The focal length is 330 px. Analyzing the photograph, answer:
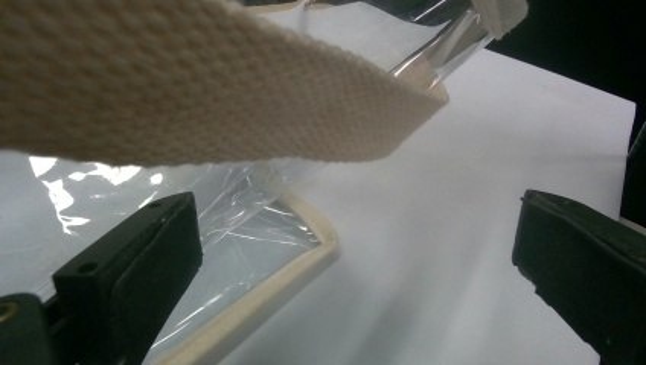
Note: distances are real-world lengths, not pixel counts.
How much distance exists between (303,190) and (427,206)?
8.6 centimetres

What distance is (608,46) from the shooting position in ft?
1.591

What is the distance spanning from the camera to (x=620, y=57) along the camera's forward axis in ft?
1.582

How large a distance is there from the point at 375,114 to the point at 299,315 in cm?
11.2

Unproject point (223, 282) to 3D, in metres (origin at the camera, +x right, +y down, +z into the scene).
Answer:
(-0.047, 0.047, 0.155)

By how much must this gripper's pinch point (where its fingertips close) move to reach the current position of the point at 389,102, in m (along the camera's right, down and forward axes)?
(0.005, -0.026, -0.038)

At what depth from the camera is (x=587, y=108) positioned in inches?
16.80

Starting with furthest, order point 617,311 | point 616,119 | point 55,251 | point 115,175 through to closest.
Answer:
point 616,119
point 115,175
point 55,251
point 617,311

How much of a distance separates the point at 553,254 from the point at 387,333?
0.320ft

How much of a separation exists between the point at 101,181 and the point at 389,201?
0.180 meters

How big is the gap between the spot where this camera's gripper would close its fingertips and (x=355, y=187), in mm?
119

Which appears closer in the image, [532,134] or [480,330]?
[480,330]

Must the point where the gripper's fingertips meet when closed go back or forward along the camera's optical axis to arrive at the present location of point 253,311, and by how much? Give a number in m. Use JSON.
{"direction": "forward", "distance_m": 0.029}

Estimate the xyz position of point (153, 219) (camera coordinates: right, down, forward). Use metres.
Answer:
(-0.037, 0.008, 0.071)

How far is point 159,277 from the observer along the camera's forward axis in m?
0.069

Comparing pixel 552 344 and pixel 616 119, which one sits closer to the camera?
pixel 552 344

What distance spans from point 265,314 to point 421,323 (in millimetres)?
76

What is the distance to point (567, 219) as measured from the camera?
0.238 feet

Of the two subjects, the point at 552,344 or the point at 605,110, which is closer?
the point at 552,344

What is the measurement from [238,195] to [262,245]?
0.124 ft

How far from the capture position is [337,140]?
0.076m

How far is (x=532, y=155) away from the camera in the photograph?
31.1 cm

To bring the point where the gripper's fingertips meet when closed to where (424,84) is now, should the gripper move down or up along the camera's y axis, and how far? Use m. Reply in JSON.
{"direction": "up", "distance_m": 0.044}

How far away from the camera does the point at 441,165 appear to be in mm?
273

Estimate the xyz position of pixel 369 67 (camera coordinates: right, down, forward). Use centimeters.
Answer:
(0.9, -2.2, 6.2)

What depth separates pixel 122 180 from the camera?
198 mm

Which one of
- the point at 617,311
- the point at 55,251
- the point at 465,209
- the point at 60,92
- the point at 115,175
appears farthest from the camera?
the point at 465,209
